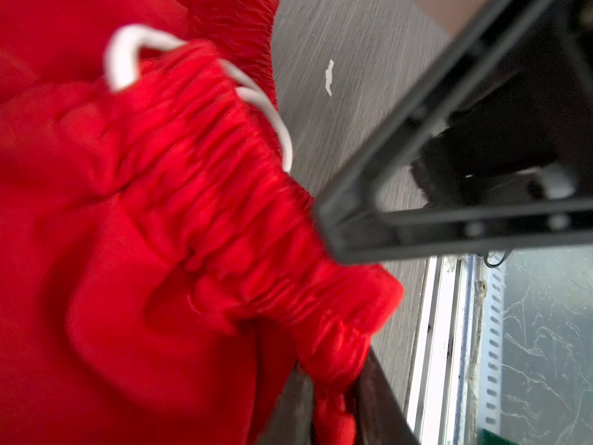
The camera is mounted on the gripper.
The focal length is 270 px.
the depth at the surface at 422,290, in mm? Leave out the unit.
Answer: 238
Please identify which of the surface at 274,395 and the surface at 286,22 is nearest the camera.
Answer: surface at 274,395
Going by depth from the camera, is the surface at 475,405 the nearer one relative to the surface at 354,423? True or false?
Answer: false
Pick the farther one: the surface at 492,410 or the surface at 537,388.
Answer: surface at 537,388
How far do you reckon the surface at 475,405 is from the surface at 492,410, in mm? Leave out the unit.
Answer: 30
